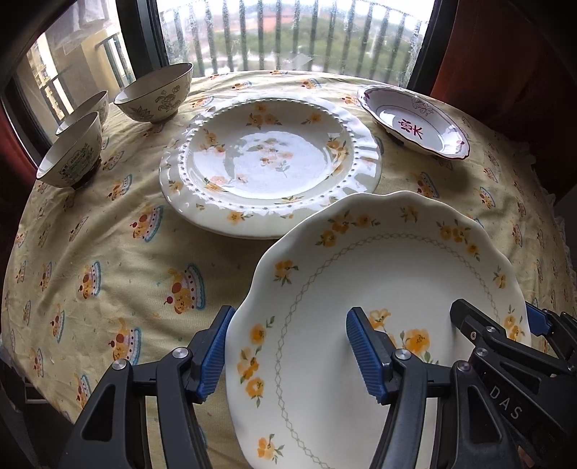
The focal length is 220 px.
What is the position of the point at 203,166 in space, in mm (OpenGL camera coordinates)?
(-83, 82, -189)

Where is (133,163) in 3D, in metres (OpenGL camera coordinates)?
(-0.201, 0.114, -0.214)

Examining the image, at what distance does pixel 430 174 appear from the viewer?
8.74 inches

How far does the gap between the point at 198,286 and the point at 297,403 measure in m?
0.11

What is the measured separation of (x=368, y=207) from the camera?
0.14 meters

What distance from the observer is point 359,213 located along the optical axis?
13.5 cm

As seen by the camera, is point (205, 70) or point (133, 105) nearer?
point (133, 105)

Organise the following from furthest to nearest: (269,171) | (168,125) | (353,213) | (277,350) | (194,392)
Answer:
(168,125), (269,171), (353,213), (277,350), (194,392)

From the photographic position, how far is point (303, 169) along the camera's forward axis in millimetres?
200

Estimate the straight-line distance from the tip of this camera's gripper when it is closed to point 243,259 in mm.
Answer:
59

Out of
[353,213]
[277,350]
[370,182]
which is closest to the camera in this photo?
[277,350]

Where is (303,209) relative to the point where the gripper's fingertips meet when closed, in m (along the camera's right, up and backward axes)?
(0.009, 0.064, -0.019)

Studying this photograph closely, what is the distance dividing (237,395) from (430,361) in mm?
124

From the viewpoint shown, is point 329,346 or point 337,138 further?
point 337,138

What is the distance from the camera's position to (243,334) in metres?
0.10

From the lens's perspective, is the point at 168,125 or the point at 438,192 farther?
the point at 168,125

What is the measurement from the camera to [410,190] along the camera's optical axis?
0.675 ft

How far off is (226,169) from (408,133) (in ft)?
0.81

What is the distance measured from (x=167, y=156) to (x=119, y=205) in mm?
79

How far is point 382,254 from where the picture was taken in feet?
0.47

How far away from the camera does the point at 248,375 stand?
95mm

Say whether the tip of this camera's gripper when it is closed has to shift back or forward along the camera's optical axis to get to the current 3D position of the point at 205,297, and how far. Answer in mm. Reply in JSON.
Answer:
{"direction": "forward", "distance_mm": 25}

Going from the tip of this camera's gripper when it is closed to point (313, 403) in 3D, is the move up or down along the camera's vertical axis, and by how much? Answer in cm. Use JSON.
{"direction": "down", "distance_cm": 5.2}

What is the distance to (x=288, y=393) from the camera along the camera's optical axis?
0.343ft

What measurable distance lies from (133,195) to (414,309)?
10.88 inches

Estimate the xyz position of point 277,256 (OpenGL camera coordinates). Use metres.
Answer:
(-0.007, -0.002, -0.118)

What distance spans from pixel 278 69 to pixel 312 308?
7.069 feet
